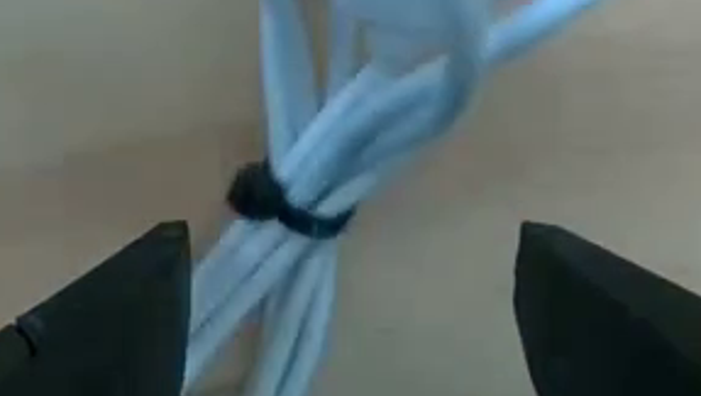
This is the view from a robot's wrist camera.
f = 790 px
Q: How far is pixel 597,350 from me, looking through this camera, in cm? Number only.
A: 8.8
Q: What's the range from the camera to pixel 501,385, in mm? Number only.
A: 173
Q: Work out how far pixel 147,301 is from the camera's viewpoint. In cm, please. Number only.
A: 8.0
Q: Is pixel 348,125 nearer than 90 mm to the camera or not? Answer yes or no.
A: no
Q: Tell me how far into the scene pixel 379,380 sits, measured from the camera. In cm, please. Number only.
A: 16.6
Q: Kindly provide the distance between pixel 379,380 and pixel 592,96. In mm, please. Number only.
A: 70
